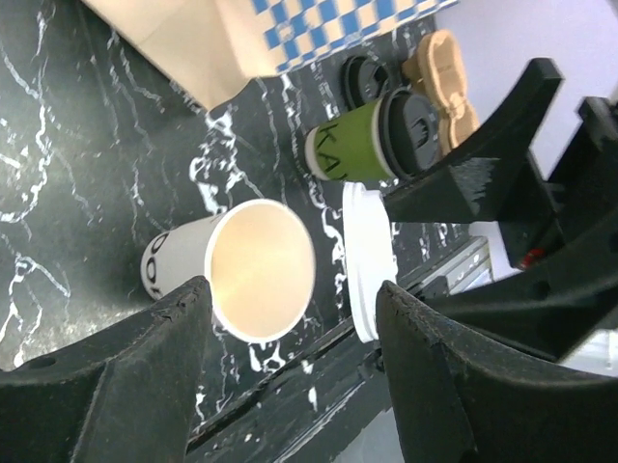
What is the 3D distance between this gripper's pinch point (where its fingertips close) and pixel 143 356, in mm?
71

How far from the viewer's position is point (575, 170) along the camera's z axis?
0.209m

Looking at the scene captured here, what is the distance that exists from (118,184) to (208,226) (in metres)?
0.103

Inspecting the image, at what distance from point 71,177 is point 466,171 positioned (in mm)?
256

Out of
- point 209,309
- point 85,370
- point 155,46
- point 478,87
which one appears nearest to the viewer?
point 85,370

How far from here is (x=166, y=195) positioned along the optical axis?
33.1 centimetres

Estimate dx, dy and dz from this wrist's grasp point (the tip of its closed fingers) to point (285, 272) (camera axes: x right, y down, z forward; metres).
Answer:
(-0.011, 0.010, 0.144)

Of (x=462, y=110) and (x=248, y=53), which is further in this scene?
(x=462, y=110)

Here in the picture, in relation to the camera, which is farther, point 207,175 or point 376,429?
point 376,429

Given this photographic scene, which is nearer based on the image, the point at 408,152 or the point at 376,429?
the point at 408,152

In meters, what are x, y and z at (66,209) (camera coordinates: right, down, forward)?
(-0.164, -0.015, 0.276)

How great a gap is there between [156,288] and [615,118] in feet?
0.926

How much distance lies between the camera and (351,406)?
1.608 feet

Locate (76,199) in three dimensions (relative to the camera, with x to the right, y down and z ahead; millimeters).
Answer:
(-159, -22, 281)

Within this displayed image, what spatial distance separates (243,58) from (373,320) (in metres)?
0.206

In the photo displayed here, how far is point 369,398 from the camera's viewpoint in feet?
1.705

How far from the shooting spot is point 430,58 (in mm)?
562

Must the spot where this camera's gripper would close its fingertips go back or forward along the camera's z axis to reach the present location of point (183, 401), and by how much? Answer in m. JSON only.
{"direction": "back", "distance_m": 0.035}

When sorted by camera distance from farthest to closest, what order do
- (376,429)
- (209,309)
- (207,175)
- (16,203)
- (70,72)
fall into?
1. (376,429)
2. (207,175)
3. (70,72)
4. (16,203)
5. (209,309)

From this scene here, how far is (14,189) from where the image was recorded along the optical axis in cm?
25.5

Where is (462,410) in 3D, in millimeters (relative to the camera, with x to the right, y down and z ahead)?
(26, 31, 72)

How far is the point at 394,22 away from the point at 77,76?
21.5 cm

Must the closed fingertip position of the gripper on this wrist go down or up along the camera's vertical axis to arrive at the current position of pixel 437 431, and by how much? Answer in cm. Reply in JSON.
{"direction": "down", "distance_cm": 2.1}

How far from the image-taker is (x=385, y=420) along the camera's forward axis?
543mm

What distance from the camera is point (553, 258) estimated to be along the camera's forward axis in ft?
0.530

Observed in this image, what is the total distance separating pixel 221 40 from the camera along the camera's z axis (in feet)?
0.990

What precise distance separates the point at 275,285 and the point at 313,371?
198 mm
